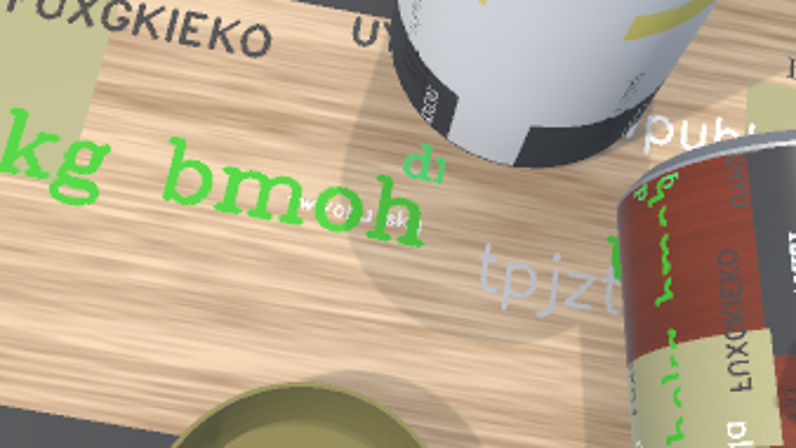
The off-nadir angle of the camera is 19 degrees.
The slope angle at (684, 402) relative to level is 61 degrees.
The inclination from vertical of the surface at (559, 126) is 0 degrees.
